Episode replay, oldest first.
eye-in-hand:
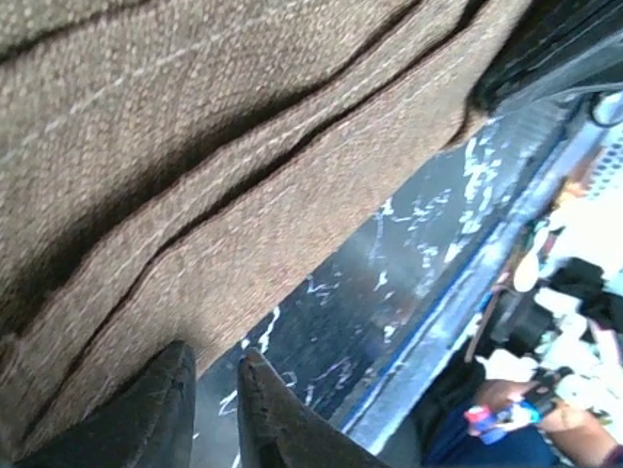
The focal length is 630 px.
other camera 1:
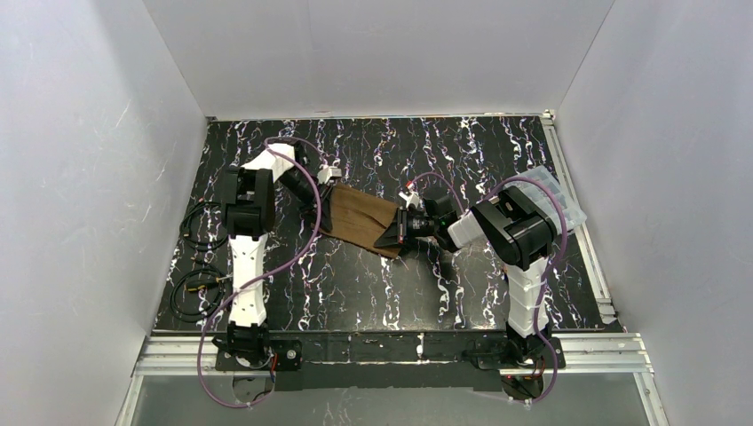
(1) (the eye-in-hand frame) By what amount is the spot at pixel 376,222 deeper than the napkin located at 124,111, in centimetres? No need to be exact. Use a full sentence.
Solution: How much farther the spot at pixel 376,222 is than the napkin located at 124,111 from the camera: 15 centimetres.
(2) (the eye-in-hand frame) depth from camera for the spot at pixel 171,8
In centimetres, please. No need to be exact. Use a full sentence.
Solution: The camera's distance to the spot at pixel 171,8 comes out to 8 centimetres.
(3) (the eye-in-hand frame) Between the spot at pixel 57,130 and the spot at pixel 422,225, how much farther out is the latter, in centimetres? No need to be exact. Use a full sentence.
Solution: The depth gap between the spot at pixel 57,130 and the farther spot at pixel 422,225 is 23 centimetres.
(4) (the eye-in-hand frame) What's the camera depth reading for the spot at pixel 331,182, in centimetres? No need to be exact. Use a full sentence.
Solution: The distance between the lens and the spot at pixel 331,182 is 15 centimetres.
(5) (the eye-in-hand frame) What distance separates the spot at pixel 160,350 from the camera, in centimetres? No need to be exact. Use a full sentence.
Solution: By my estimate, the spot at pixel 160,350 is 13 centimetres from the camera.
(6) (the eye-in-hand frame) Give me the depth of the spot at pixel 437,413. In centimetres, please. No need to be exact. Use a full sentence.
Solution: Seen from the camera, the spot at pixel 437,413 lies at a depth of 118 centimetres.
